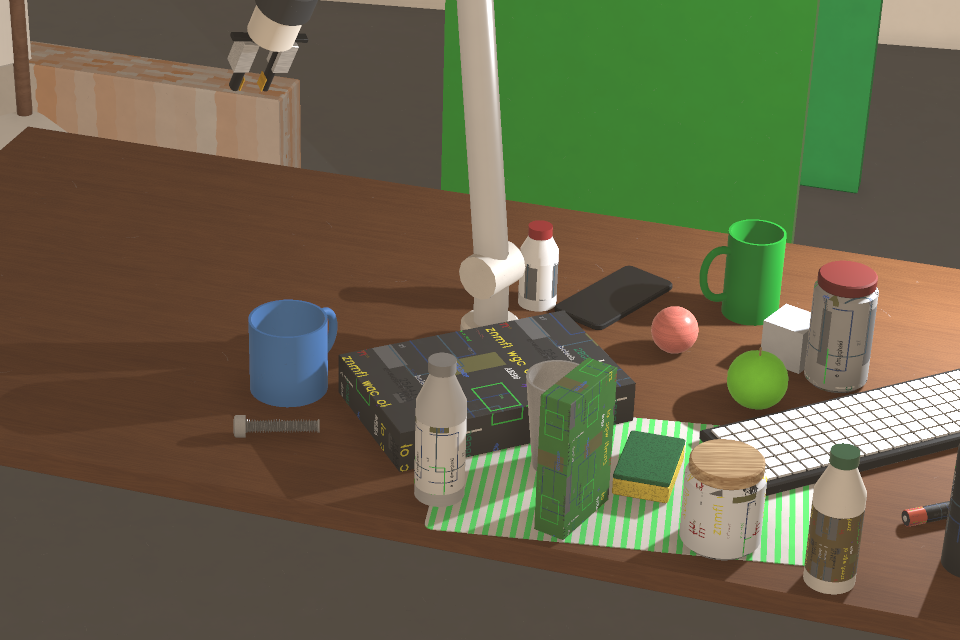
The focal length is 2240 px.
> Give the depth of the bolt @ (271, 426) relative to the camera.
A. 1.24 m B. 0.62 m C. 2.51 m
C. 2.51 m
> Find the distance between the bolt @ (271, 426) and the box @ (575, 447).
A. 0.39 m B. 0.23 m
A. 0.39 m
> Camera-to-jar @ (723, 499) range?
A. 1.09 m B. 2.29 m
B. 2.29 m
